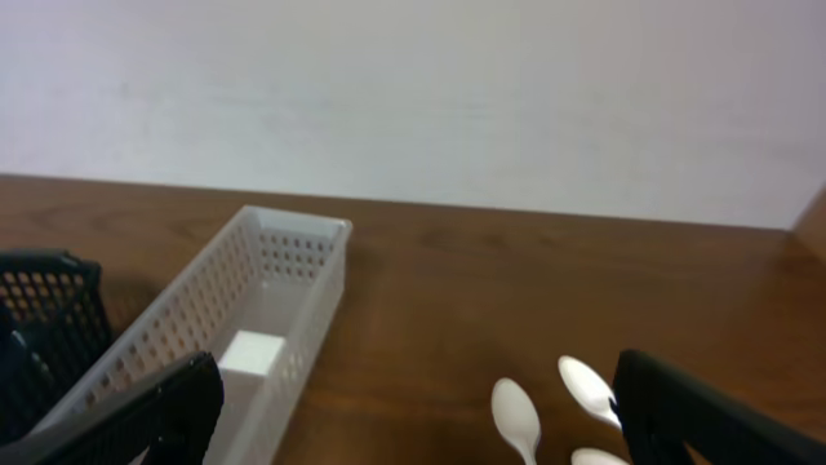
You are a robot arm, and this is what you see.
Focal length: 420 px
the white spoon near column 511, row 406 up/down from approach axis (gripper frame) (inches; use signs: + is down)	+8.6
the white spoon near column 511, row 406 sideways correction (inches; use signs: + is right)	+3.5
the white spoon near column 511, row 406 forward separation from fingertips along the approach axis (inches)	7.8
